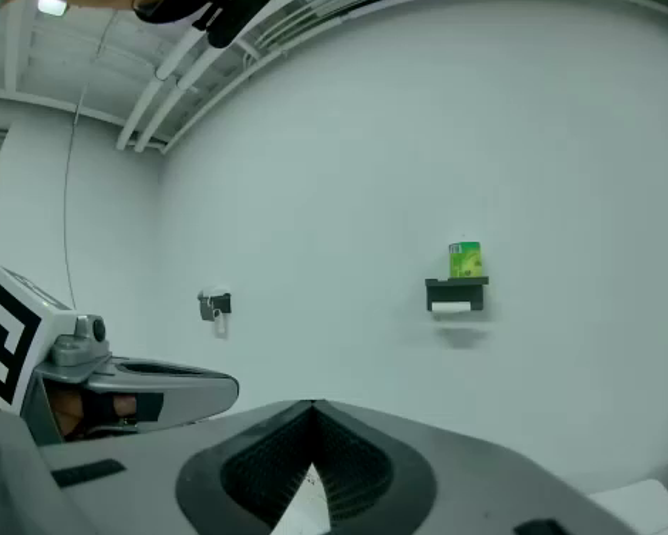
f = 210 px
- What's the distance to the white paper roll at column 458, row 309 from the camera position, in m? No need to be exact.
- 0.53 meters.
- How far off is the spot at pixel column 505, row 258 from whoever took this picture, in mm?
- 562 millimeters.
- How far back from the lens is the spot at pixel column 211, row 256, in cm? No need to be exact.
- 119 centimeters.
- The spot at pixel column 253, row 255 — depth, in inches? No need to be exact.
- 40 inches.
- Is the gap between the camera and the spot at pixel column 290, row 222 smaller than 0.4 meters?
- No.
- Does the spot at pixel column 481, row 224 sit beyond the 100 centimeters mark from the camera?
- No.
